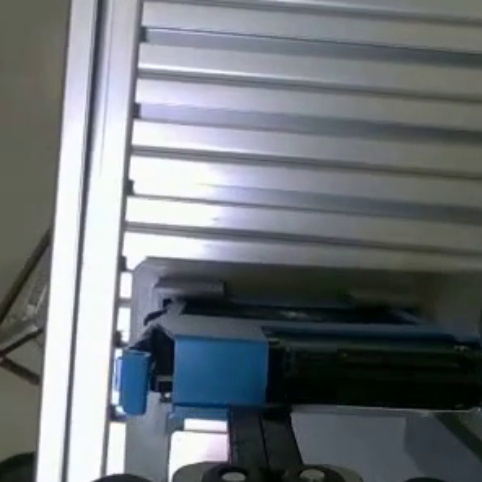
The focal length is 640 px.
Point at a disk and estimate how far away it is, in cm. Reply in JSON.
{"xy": [370, 370], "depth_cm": 18.0}
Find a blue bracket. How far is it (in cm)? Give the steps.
Pixel: (217, 370)
Opposite edges: (172, 370), (268, 374)
Span in pixels = sqrt((268 - 172)^2 + (374 - 370)^2) = 96 px
True span: about 2.6 cm
Distance from the camera = focal length * true span / span in pixels = 640 * 2.6 / 96 = 17.3 cm
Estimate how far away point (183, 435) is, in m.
0.315
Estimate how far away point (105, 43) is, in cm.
33.6
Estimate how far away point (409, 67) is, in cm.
32.8
